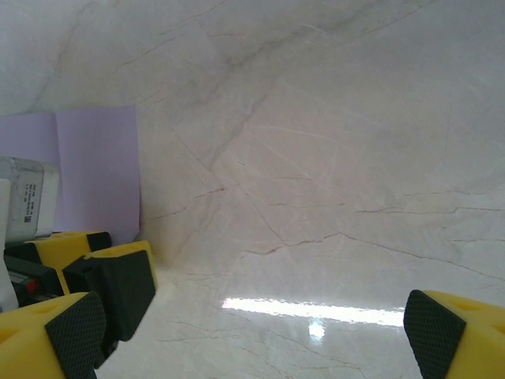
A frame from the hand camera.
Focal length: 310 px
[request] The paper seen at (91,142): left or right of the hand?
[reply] I'd say left.
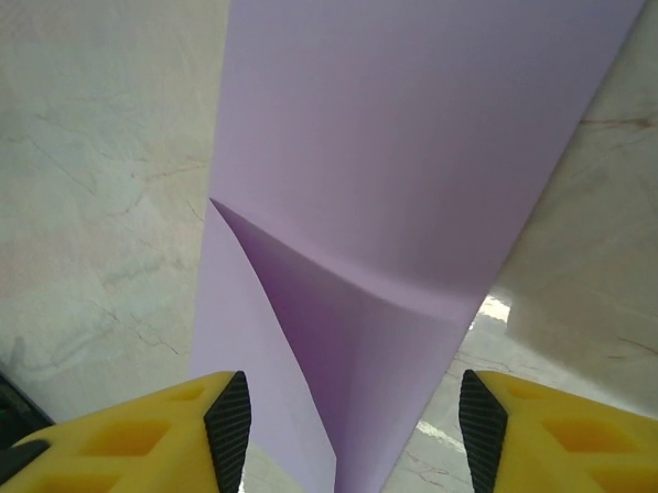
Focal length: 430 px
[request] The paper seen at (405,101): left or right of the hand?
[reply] I'd say right.
